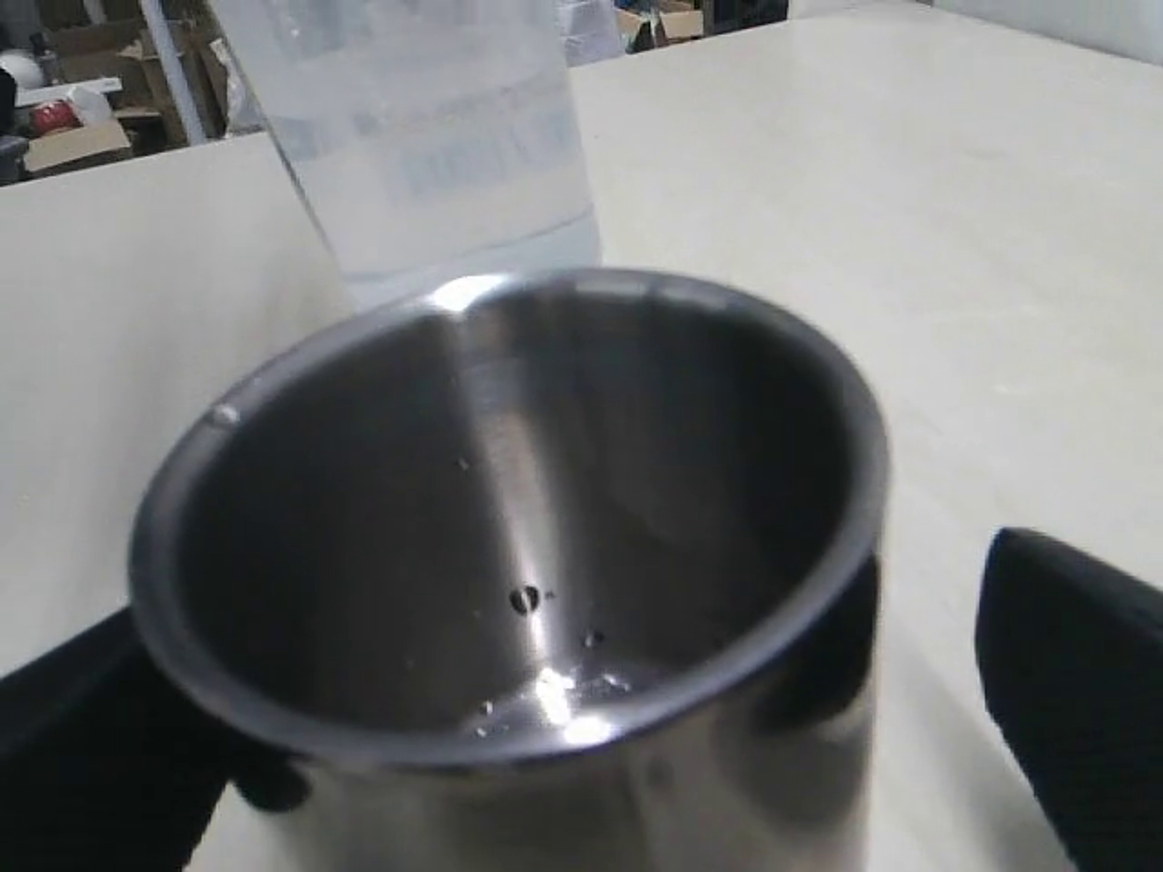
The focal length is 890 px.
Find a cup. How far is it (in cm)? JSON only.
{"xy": [516, 547], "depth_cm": 13.3}
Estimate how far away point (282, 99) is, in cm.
18.5
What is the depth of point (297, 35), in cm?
18.1
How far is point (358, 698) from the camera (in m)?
0.118
